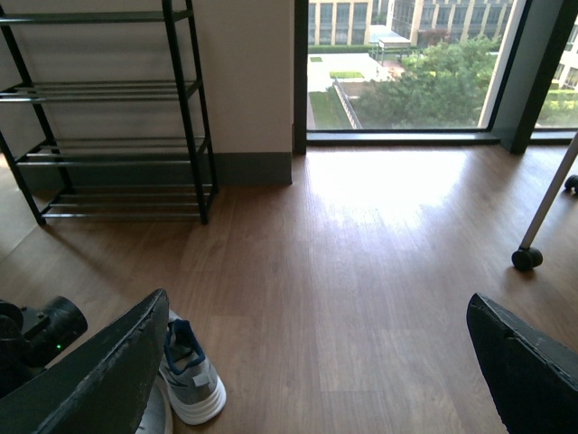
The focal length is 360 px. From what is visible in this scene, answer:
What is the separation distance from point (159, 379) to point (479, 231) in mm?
912

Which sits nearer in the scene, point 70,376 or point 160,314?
point 70,376

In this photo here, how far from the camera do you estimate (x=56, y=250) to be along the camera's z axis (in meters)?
0.976

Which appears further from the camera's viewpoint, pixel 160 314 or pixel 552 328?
pixel 552 328

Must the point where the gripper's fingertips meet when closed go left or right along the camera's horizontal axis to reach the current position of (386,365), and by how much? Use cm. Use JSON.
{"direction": "right", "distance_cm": 17.6}

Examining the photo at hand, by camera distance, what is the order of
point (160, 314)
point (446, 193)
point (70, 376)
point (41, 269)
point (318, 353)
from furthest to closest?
point (446, 193)
point (41, 269)
point (318, 353)
point (160, 314)
point (70, 376)

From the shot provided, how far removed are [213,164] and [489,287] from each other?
34.75 inches

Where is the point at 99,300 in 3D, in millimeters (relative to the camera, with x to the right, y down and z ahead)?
(-431, 180, 812)

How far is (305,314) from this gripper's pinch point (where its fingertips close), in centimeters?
70.1

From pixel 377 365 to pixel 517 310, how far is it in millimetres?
361

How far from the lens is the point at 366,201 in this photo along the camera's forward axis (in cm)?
119.0

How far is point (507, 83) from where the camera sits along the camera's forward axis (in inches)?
57.65

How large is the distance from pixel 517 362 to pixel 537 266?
100.7 centimetres

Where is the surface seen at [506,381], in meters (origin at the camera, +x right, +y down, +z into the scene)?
(0.051, 0.037, 0.084)

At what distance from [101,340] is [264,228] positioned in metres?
0.985

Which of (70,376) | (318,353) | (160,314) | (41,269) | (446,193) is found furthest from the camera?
(446,193)

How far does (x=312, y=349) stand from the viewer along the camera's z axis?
70.4cm

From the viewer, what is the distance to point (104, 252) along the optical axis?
963 mm

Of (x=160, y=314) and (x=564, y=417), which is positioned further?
(x=160, y=314)

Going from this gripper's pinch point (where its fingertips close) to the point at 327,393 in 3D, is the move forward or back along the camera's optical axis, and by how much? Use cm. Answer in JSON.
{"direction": "forward", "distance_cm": 52.9}

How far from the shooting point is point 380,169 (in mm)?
1391

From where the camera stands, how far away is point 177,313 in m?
0.781

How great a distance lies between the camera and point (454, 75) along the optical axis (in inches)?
58.57

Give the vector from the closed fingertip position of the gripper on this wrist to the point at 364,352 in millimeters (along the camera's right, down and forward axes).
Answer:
(139, 232, 599)

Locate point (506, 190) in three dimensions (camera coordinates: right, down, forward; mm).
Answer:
(757, -108, 1246)

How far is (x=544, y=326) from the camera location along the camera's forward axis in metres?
0.746

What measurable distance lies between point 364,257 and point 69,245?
0.810 metres
